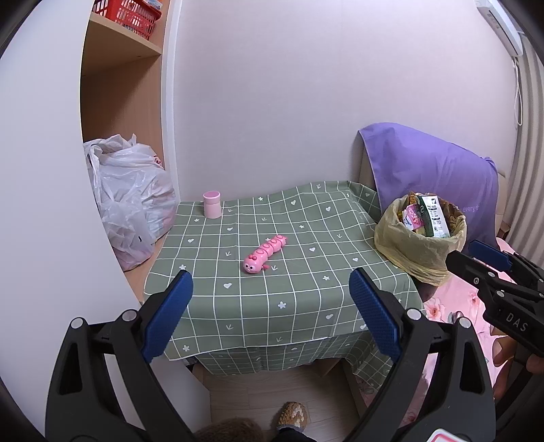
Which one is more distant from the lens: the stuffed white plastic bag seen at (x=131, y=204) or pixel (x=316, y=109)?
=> Pixel (x=316, y=109)
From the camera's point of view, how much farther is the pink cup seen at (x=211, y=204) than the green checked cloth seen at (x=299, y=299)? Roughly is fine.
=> 198 millimeters
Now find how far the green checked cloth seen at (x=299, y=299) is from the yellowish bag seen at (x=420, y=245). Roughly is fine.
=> 282 millimeters
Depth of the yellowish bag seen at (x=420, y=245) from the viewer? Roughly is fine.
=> 357 millimeters
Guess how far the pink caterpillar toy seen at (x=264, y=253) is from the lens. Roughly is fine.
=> 424 millimeters
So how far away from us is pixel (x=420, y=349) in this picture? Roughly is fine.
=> 45 millimeters
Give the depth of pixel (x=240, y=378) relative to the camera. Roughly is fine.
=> 791 millimeters
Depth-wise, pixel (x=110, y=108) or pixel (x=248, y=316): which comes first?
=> Pixel (x=248, y=316)
